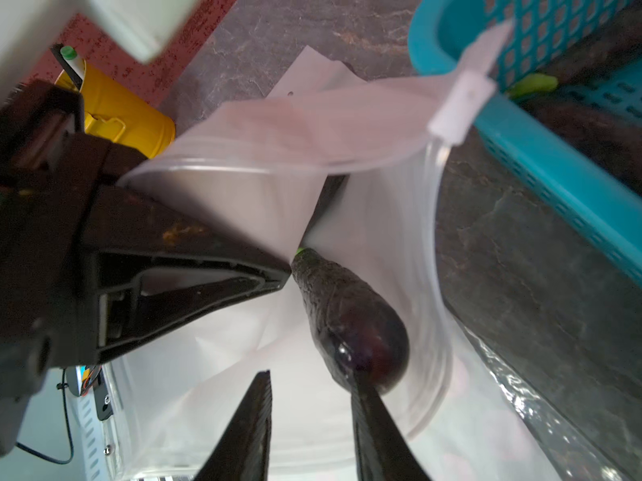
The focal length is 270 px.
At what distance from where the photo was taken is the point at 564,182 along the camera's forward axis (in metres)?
0.096

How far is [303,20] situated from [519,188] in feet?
0.988

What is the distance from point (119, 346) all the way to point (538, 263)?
0.233 meters

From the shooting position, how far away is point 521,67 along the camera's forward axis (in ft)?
0.584

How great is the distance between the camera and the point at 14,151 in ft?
0.239

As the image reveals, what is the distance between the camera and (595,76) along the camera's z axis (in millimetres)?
174

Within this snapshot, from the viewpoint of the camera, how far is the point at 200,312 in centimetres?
11.6

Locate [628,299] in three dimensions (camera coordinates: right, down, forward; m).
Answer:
(0.174, 0.031, 0.161)

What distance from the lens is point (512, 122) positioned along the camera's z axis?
0.350ft

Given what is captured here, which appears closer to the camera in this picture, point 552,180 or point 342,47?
point 552,180

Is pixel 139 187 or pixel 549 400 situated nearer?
pixel 139 187

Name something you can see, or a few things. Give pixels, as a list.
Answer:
- frosted zip-top bag (305, 132)
- dark purple eggplant (351, 320)
- white zipper slider (468, 96)

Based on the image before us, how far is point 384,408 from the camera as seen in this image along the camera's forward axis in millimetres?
78

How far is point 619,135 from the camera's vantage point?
0.145 metres

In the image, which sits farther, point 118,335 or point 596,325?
point 596,325

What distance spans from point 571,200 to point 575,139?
8.8cm

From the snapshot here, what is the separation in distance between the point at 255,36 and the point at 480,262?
0.375 metres

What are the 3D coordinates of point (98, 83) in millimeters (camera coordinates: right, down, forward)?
(-255, -168, 295)
